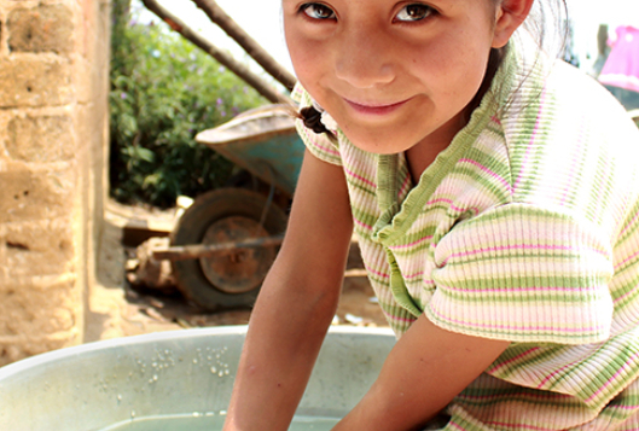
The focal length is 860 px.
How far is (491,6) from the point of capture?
979 millimetres

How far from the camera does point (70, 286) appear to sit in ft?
8.59

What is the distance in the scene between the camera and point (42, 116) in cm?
248

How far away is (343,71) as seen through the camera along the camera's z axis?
946mm

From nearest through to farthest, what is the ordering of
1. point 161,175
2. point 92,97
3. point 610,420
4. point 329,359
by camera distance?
point 610,420 < point 329,359 < point 92,97 < point 161,175

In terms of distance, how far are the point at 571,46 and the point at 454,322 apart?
75 cm

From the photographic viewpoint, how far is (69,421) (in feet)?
5.60

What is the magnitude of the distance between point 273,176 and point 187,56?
170 inches

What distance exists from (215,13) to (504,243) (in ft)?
14.4

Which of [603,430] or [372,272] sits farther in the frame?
[372,272]

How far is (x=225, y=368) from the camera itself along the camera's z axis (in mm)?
1803

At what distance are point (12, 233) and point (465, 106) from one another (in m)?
1.82

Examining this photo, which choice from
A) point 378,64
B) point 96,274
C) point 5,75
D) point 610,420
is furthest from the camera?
point 96,274

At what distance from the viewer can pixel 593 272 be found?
3.07 ft

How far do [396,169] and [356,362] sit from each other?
2.43 feet

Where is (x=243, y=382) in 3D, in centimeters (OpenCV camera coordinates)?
(-11, 24, 129)

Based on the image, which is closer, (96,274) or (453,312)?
(453,312)

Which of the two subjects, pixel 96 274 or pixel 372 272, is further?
pixel 96 274

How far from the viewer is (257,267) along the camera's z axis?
501 cm

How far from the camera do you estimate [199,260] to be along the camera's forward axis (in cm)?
495

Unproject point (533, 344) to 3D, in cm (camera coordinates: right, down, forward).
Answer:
(26, 16, 110)

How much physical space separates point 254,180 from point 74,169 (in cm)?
279

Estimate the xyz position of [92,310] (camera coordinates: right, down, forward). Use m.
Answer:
(-0.98, 0.41, 3.69)
